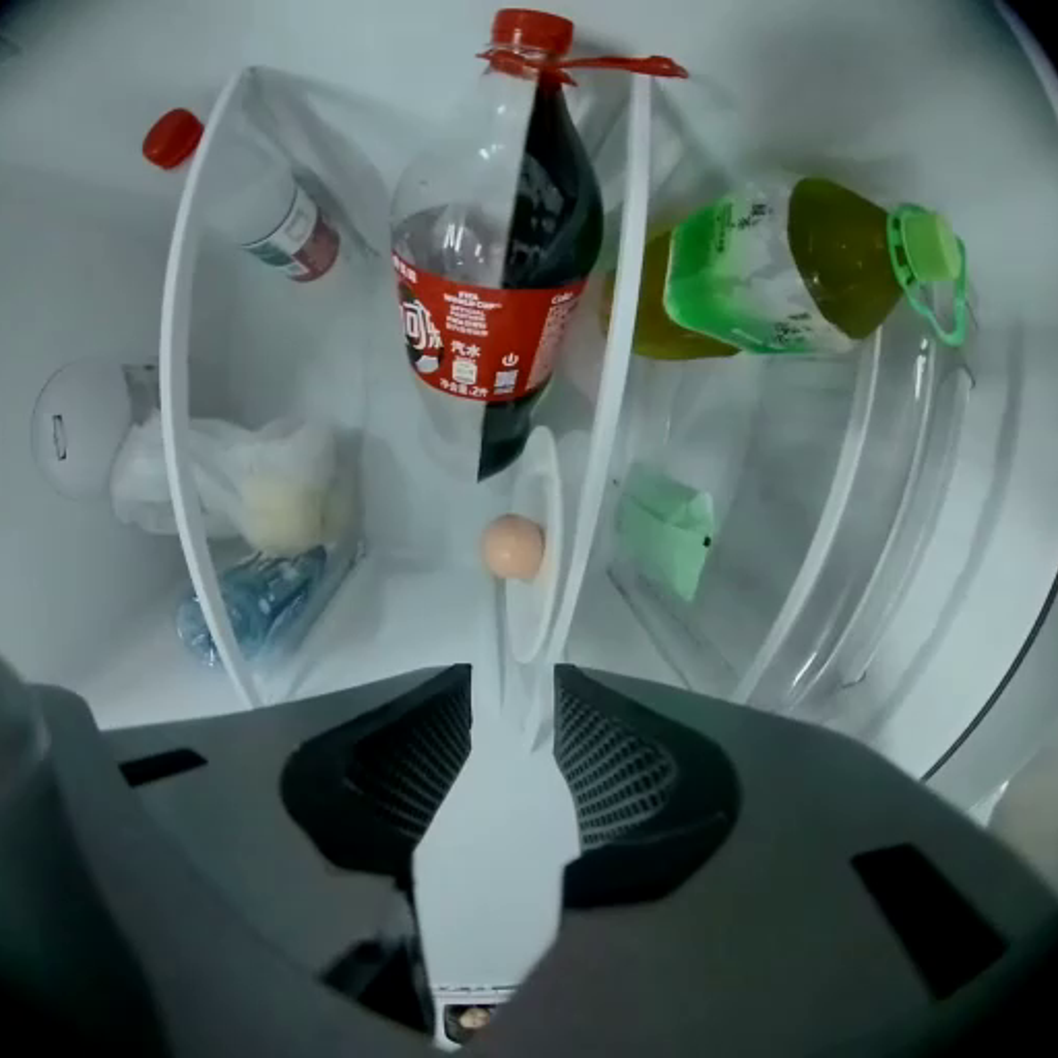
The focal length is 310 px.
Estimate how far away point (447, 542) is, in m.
0.425
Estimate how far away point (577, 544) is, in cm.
13.5
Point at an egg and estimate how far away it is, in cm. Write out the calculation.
Pixel: (513, 542)
Opposite edges: (513, 515), (513, 577)
Size in the image = 577 − 515 = 62 px
True size ≈ 3.7 cm
Depth = focal length × true size / size in the image = 310 × 3.7 / 62 = 18.5 cm
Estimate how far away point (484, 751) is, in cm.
19.5
